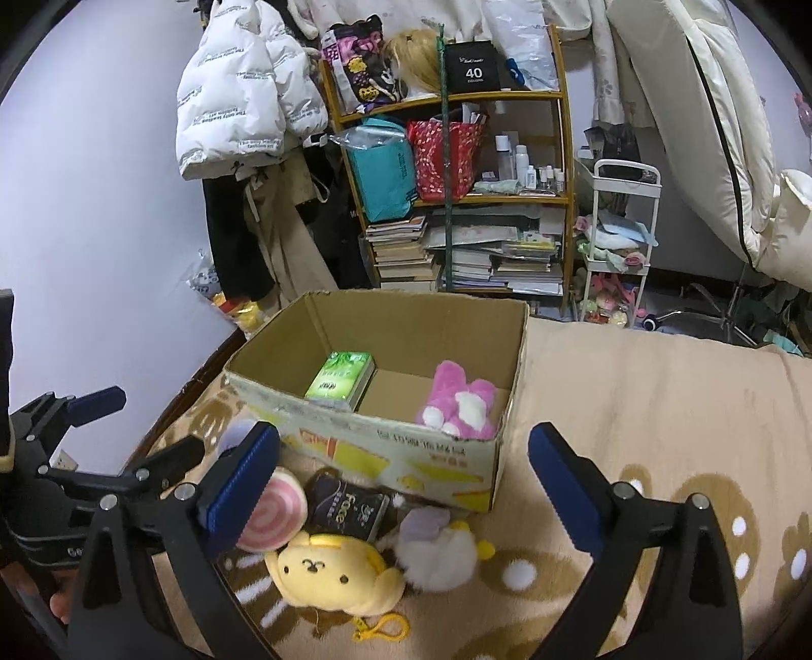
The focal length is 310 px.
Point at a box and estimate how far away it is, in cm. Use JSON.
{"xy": [410, 333], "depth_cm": 32.2}
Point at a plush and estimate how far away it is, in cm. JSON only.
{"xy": [325, 571], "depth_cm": 17.1}
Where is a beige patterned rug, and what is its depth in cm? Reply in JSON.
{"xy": [582, 381], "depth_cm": 30.6}
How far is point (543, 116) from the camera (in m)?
0.796
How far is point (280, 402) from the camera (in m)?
0.225
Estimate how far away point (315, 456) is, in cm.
28.0
